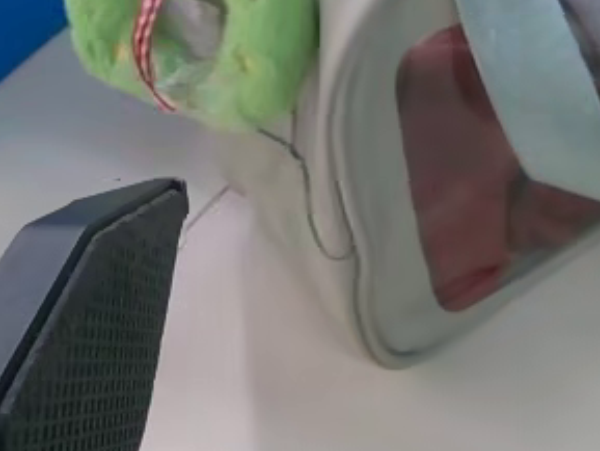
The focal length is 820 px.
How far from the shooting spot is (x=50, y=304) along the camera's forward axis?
7.3cm

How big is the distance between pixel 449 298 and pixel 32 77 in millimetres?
226

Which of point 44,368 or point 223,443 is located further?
point 223,443

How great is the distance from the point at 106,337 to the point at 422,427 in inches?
7.44

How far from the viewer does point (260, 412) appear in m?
0.266

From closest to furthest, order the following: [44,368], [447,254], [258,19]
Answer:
[44,368] → [258,19] → [447,254]

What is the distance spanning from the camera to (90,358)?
0.251ft

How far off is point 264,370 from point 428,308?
5.9cm

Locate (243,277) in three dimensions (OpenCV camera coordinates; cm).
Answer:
(-1.9, 1.8, 29.6)

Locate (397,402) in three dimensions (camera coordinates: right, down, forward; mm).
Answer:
(31, 55, 259)

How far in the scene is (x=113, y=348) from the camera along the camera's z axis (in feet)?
0.268

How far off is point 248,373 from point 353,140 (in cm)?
10.9

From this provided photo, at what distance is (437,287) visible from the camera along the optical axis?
0.816 feet

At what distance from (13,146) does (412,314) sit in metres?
0.196

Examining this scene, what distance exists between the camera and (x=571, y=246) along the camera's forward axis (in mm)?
277

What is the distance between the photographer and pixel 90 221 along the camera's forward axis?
82 millimetres

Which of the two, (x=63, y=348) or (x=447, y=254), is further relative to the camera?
(x=447, y=254)

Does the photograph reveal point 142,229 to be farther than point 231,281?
No

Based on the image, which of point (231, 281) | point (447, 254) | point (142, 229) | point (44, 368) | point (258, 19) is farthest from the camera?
point (231, 281)

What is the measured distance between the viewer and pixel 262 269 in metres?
0.297

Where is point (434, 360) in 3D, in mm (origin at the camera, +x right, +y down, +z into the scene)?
(44, 43, 265)

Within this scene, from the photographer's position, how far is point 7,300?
2.86 inches

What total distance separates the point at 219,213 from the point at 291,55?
0.136m
